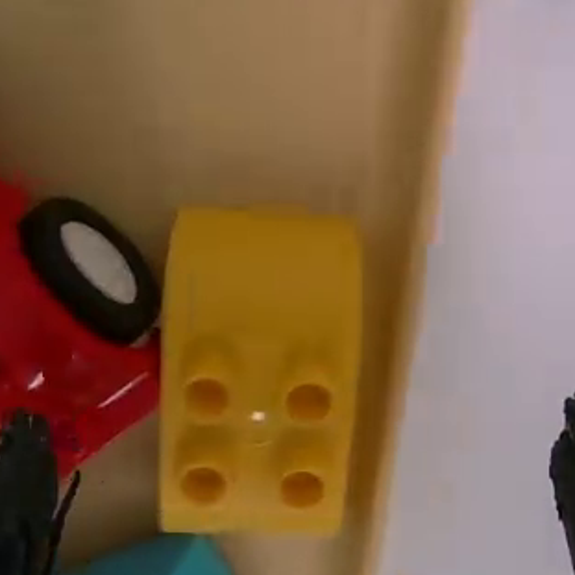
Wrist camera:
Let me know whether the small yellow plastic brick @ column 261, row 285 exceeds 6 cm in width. nope
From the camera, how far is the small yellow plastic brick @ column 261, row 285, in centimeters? Seen from the camera, the small yellow plastic brick @ column 261, row 285 lies at a depth of 11.5 cm.
